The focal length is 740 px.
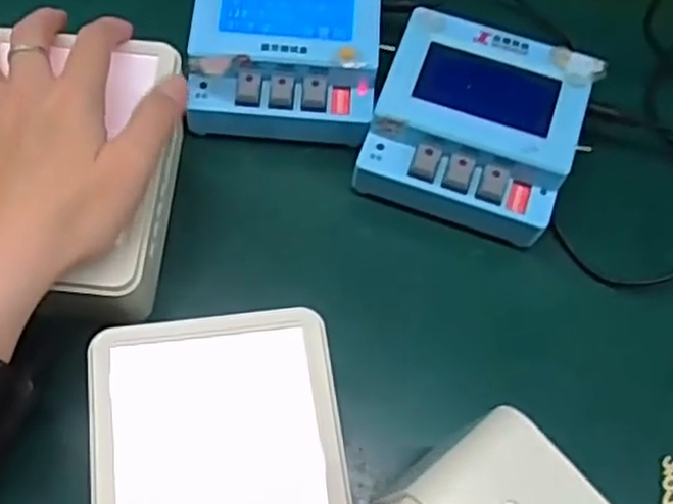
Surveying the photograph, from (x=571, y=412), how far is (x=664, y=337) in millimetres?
59

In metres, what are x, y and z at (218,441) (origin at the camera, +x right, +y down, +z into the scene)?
(-0.050, 0.080, 0.306)

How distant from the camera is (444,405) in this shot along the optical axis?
38.4 cm

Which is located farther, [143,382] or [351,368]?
[351,368]

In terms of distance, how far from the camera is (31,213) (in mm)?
286

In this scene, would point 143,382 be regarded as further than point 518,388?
No

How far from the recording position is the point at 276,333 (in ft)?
1.062

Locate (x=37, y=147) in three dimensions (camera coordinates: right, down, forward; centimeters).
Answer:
(-12.7, -4.4, 30.5)

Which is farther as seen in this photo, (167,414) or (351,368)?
(351,368)

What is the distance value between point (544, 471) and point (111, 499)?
0.538ft

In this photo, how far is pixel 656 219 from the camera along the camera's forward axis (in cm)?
42.3

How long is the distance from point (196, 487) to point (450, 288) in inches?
6.80

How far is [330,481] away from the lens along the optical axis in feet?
0.976

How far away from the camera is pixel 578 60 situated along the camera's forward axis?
402mm

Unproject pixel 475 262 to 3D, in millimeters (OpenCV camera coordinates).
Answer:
(72, 6, 400)

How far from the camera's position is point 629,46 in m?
0.454

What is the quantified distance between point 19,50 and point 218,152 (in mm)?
120

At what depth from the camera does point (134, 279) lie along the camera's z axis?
12.88 inches

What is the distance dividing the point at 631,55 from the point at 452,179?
15.3 cm

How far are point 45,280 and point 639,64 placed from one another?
1.168 ft

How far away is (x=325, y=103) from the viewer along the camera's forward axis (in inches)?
15.70
